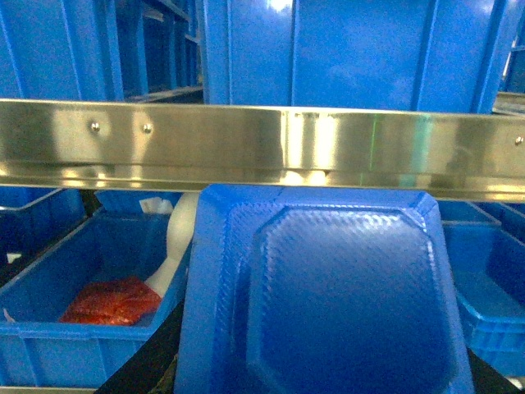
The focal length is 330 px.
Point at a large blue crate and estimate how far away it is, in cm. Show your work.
Location: (416, 55)
Edge pixels: (203, 56), (506, 56)
Size in pixels = 506 - 203 = 303 px
Real size ≈ 31.0 cm
Distance from the camera = focal length × real size / size in pixels = 330 × 31.0 / 303 = 33.8 cm
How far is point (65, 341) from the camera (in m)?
0.589
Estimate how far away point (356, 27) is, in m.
0.330
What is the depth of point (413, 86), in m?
0.356
